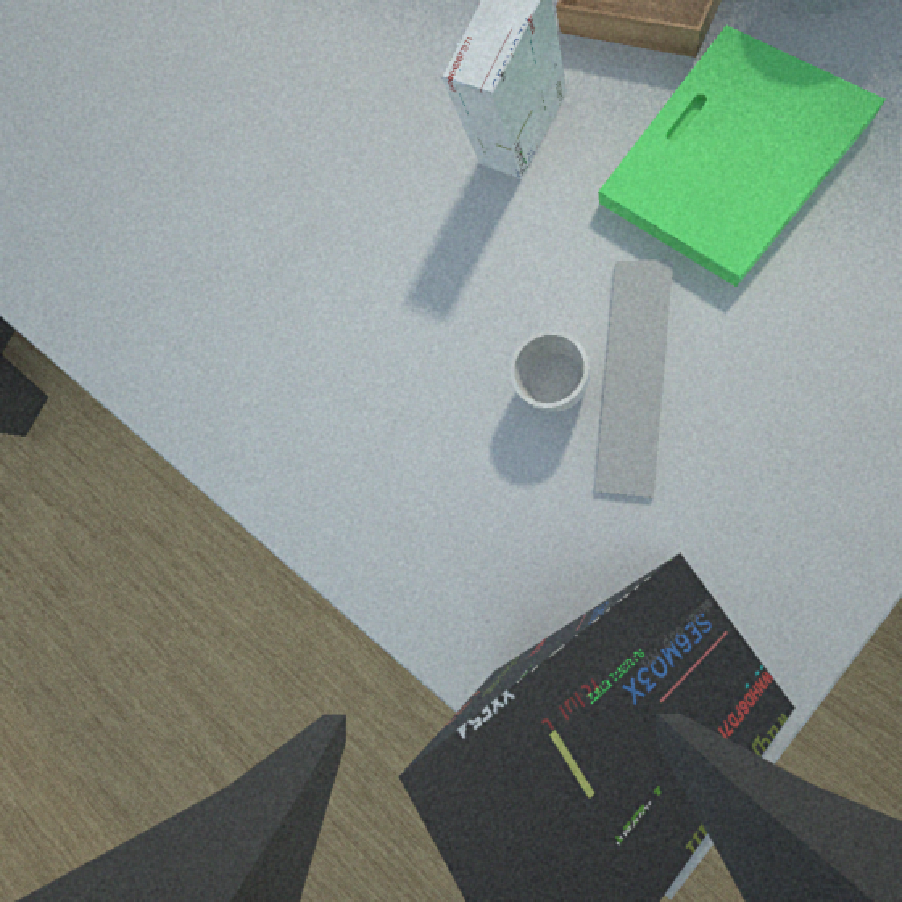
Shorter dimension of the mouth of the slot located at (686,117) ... 8 millimetres
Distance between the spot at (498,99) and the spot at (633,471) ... 222 millimetres
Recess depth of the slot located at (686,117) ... 5 millimetres
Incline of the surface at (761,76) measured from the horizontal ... 0 deg
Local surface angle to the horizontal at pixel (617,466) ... 0 deg
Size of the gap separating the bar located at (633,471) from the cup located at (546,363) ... 10 millimetres
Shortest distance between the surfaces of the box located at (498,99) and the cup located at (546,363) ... 118 millimetres
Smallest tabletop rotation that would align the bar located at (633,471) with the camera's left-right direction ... 84 deg
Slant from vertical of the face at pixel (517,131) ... 0 deg
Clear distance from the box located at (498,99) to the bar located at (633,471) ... 88 millimetres
